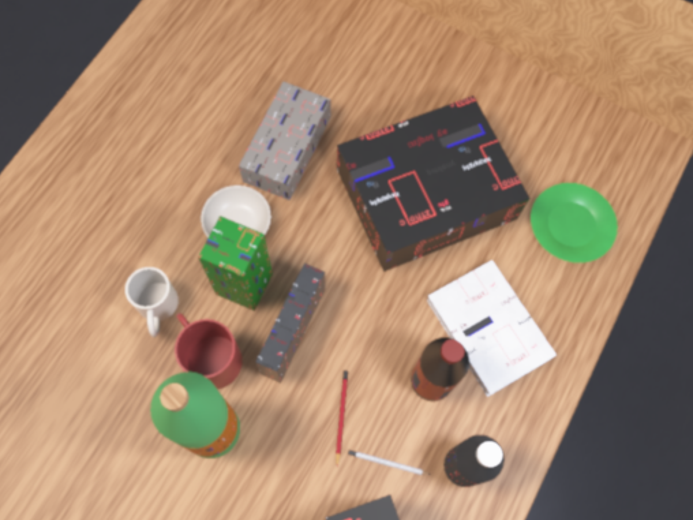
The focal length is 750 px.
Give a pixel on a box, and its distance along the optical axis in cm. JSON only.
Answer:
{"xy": [430, 182], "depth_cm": 121.9}

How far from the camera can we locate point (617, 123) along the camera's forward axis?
1367 millimetres

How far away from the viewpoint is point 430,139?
1.25 metres

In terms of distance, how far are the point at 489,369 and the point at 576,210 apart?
33.1 centimetres

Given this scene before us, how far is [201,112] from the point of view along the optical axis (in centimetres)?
135.5

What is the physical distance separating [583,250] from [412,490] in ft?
1.60

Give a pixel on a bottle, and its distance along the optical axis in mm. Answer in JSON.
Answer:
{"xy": [195, 415], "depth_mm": 911}

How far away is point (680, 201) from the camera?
204.0cm

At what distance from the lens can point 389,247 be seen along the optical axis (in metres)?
1.18

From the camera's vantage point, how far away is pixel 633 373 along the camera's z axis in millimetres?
1878

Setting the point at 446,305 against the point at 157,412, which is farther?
the point at 446,305

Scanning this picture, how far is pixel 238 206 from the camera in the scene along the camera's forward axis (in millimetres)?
1290

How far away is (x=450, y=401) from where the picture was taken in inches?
46.90

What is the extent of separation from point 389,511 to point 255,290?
397 mm

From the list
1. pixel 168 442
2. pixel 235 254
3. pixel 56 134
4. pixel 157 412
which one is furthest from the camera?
pixel 56 134

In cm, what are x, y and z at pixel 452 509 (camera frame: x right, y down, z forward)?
(15.9, 37.5, 113.7)

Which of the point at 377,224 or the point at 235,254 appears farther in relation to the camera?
the point at 377,224

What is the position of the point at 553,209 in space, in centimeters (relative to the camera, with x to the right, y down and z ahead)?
(35.7, -8.7, 130.3)

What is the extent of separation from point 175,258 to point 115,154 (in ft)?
0.75
